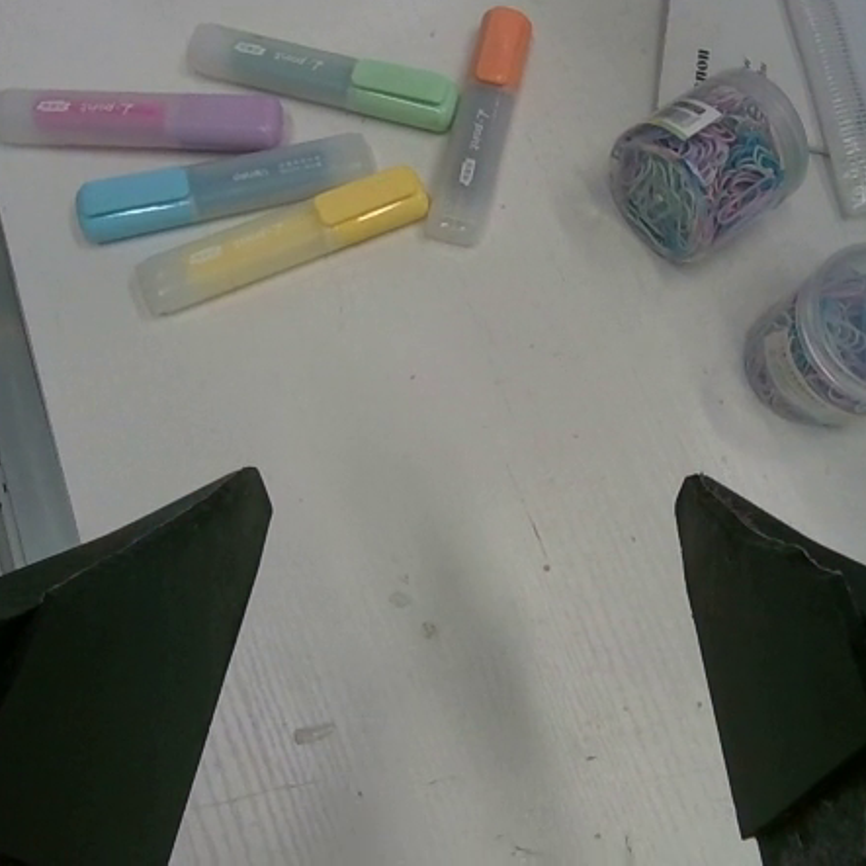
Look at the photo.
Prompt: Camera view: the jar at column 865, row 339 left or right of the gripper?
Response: right

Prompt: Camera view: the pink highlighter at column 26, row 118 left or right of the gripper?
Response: left

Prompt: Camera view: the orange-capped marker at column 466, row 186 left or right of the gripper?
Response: left

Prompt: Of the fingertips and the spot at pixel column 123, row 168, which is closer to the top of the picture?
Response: the spot at pixel column 123, row 168

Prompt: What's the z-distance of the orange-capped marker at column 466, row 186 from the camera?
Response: about 31.6 centimetres

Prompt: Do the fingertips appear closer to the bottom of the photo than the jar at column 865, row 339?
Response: yes

